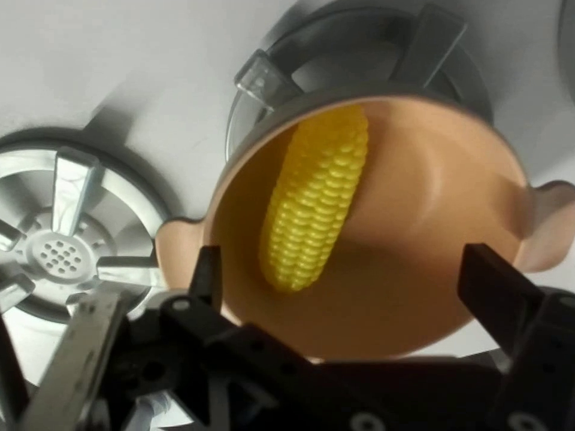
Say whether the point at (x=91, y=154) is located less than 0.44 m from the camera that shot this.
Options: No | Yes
Yes
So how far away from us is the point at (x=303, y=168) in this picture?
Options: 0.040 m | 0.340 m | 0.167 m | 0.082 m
0.167 m
